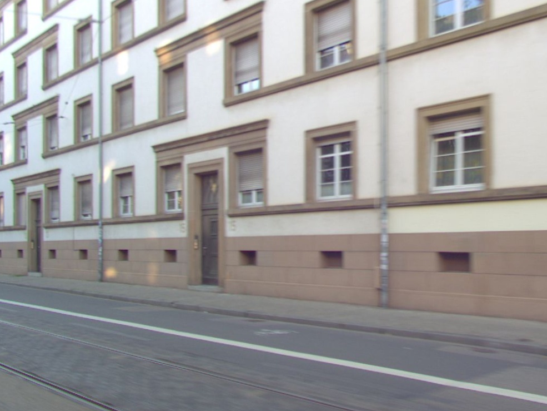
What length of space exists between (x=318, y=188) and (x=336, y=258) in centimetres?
184

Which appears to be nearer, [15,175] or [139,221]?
[139,221]

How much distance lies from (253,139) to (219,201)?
11.8 ft

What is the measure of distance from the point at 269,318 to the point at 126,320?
3.03 metres

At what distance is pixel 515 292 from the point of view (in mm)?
9806

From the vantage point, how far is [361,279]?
501 inches

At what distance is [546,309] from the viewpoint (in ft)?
30.5

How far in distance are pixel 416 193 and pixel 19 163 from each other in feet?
80.0

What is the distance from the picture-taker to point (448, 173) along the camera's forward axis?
459 inches

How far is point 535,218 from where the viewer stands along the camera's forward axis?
9.58 m

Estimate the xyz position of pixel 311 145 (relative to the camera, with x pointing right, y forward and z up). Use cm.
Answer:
(101, 1426, 148)

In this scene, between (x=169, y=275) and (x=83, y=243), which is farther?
(x=83, y=243)

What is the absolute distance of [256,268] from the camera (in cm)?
1566

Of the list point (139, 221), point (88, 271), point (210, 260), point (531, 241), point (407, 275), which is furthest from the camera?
point (88, 271)

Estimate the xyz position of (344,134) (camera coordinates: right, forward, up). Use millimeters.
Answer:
(1750, 13591, 1674)

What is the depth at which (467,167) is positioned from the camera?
1144 cm

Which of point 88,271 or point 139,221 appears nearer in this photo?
point 139,221

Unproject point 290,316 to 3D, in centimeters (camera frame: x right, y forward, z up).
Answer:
(37, 1180, -230)

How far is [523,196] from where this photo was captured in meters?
9.66

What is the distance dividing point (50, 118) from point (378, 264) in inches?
802

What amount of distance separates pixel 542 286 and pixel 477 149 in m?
3.01

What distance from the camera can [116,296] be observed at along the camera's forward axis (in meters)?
18.0

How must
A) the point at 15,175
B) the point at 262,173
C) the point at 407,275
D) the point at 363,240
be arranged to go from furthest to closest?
1. the point at 15,175
2. the point at 262,173
3. the point at 363,240
4. the point at 407,275
